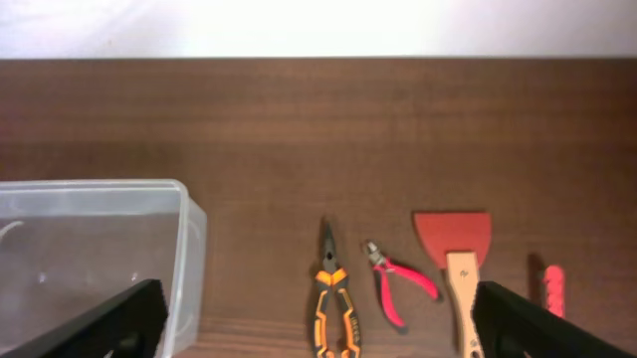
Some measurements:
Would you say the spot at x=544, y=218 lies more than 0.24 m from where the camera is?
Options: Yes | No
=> Yes
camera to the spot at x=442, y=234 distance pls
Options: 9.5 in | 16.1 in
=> 16.1 in
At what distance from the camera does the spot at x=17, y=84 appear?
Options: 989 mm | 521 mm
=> 521 mm
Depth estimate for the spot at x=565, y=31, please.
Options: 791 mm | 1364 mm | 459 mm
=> 459 mm
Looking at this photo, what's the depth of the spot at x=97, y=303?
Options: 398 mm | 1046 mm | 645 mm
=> 398 mm
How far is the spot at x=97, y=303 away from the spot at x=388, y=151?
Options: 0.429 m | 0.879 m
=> 0.429 m
